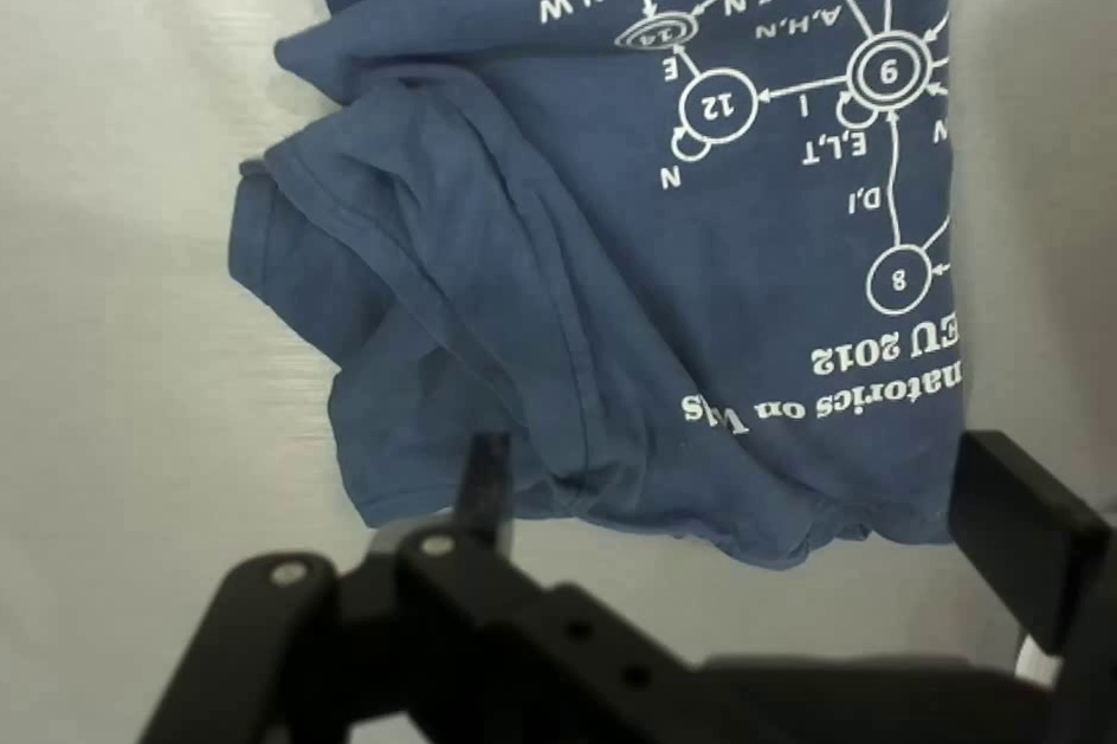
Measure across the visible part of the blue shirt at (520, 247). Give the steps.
Actual span ≈ 28.2 cm
Opposite edges: (230, 247), (949, 247)
Apparent span = 949 - 230 = 719 px
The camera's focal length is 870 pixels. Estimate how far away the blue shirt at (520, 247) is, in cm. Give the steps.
Depth = focal length · actual span / apparent span = 870 · 28.2 / 719 = 34.1 cm
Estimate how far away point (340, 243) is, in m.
0.347
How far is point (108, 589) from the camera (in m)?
0.450
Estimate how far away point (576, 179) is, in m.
0.329
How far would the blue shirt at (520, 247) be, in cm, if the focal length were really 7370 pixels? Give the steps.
Depth = focal length · actual span / apparent span = 7370 · 28.2 / 719 = 289.1 cm
